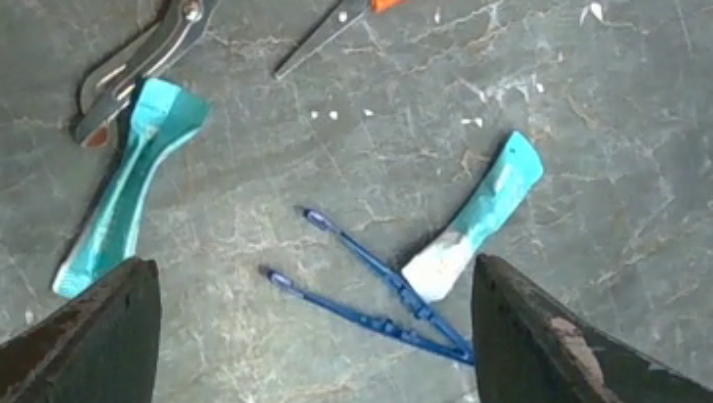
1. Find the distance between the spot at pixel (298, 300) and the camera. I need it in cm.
30.1
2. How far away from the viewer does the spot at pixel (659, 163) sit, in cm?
36.7
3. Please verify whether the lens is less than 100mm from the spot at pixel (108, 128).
no
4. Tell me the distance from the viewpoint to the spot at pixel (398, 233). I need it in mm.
316
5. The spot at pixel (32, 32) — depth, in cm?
25.5
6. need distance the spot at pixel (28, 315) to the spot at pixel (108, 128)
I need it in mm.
64
